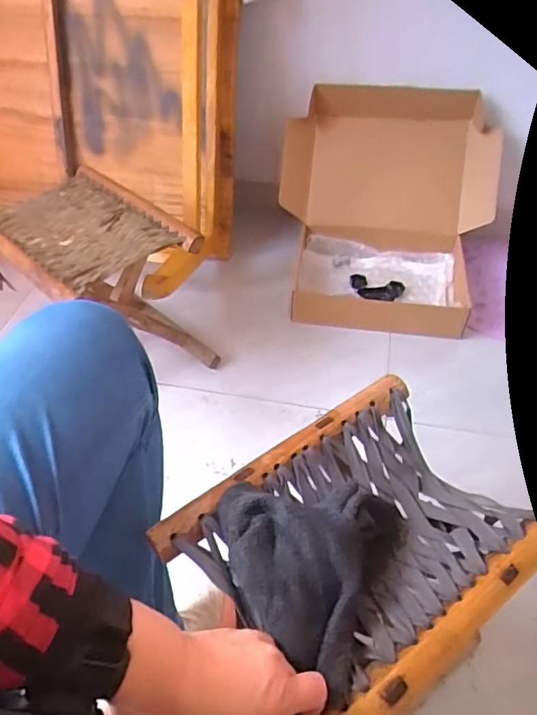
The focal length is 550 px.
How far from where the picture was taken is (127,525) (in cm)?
49.7

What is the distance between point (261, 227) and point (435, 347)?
1.605 ft

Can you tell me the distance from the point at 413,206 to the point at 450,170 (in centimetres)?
10.6

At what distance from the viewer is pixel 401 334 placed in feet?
3.645

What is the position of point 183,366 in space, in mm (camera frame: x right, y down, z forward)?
(-164, 16, 1053)

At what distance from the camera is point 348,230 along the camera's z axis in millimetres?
1296

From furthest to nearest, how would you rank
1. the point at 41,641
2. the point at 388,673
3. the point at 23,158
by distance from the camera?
the point at 23,158 > the point at 388,673 > the point at 41,641

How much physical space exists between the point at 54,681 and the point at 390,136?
1184 mm

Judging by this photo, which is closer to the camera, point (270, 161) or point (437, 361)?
point (437, 361)

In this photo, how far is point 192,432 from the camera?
102.9 centimetres

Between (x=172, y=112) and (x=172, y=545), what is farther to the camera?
(x=172, y=112)

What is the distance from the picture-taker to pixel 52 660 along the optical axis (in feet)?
0.987

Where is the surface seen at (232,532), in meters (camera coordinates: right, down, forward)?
(-0.031, 0.149, 0.464)

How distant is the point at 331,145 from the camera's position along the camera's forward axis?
123.7cm

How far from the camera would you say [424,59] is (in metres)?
1.206

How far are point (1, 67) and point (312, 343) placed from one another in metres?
0.948

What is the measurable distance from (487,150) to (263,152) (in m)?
0.519

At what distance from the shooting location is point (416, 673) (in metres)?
0.407

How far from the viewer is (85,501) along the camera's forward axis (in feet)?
1.459

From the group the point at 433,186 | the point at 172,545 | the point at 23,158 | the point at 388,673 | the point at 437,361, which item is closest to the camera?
the point at 388,673

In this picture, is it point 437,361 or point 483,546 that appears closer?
point 483,546

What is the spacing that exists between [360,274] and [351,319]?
0.159 meters

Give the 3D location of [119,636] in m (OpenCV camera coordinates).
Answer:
(-0.087, 0.164, 0.320)
